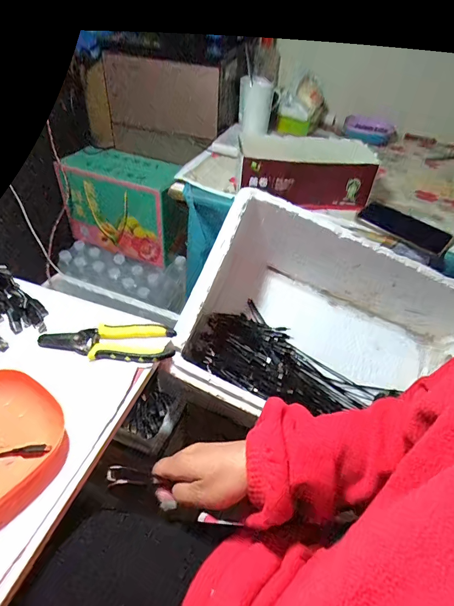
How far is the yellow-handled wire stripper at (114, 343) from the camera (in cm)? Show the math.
Opposite edges: (37, 343), (172, 343)
Real span ≈ 17.3 cm
Span in pixels = 172 − 37 = 135 px
Focal length ≈ 370 px
Depth = focal length × real span ÷ span in pixels = 370 × 17.3 ÷ 135 = 47.4 cm
